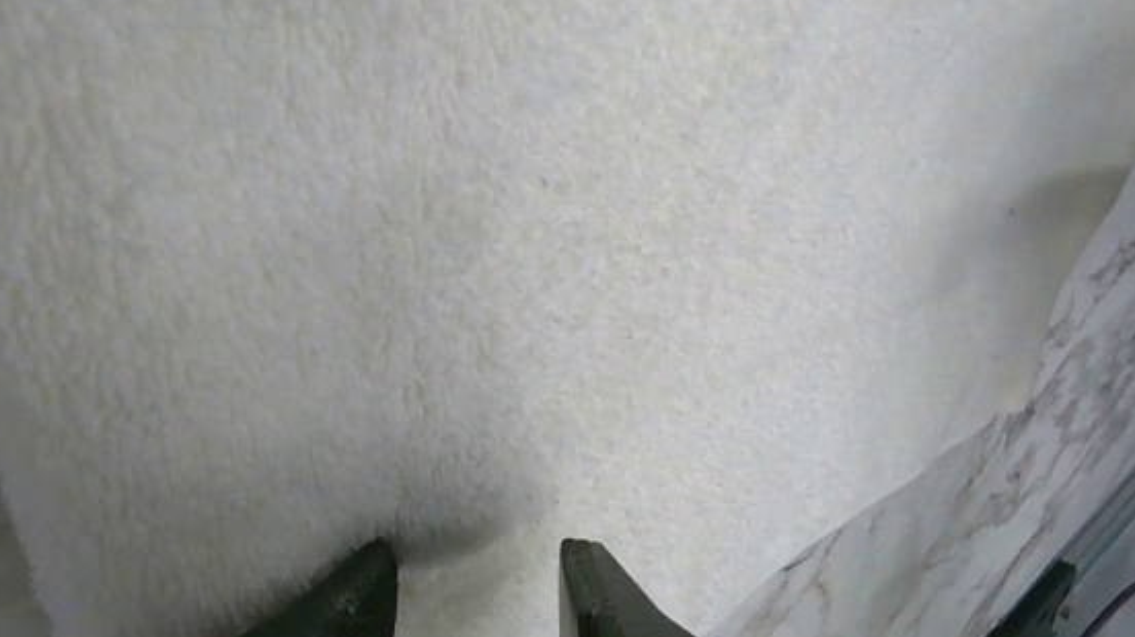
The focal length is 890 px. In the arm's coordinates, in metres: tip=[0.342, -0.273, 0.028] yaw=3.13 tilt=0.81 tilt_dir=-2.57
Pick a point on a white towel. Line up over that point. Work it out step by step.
White towel: pixel (476, 251)
Going straight down, the gripper lands at: (459, 549)
Error right in the image ≈ -0.001 m
Error up in the image ≈ 0.052 m
Image right, in the arm's axes = (cos(yaw), sin(yaw)) = (cos(3.13), sin(3.13)) = (-1.000, 0.012)
Image up, in the arm's axes = (-sin(yaw), cos(yaw)) = (-0.012, -1.000)
Move = error right × image right + error up × image up = -0.001 × (-1.000, 0.012) + 0.052 × (-0.012, -1.000) = (0.000, -0.052) m
Target = tip + move = (0.342, -0.273) + (0.000, -0.052) = (0.342, -0.325) m
Distance to move = √(0.000² + (-0.052)²) = 0.052 m
Lined up already (within 0.02 m)? 0.052 ≥ 0.02, so no
